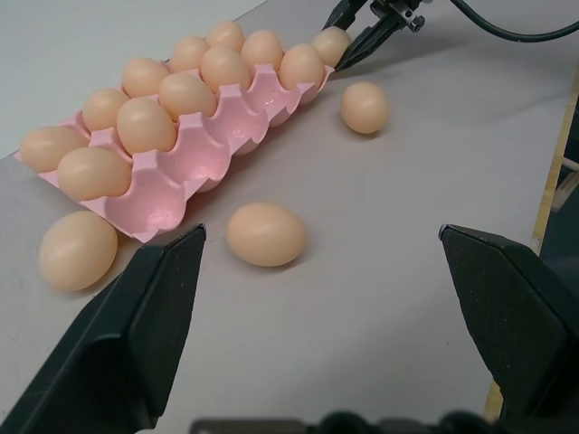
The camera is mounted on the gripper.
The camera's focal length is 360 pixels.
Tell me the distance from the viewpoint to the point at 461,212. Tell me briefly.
In this image, the depth of the point at 461,212 is roughly 24.9 cm.

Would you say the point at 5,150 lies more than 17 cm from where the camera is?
yes

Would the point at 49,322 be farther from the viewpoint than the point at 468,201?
no

